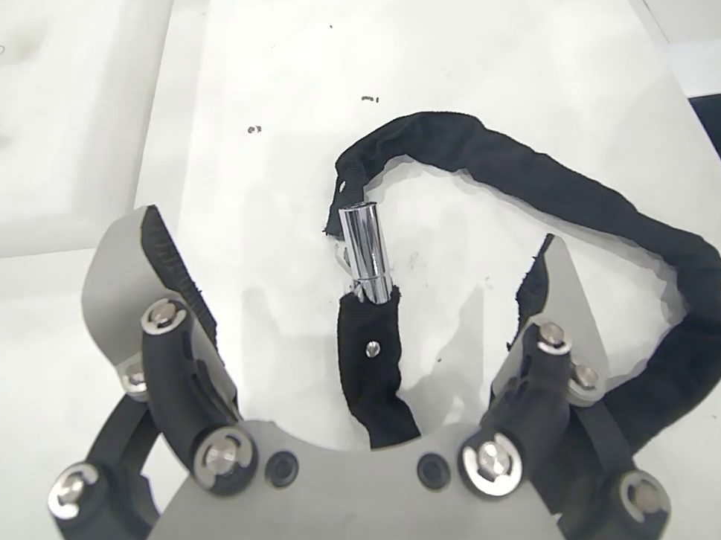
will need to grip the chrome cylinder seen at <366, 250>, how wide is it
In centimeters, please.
Somewhere near 1.8 cm.

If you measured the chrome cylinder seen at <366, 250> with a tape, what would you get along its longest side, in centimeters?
I'd guess 4.6 cm.

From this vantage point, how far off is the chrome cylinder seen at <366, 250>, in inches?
Roughly 6.4 in.

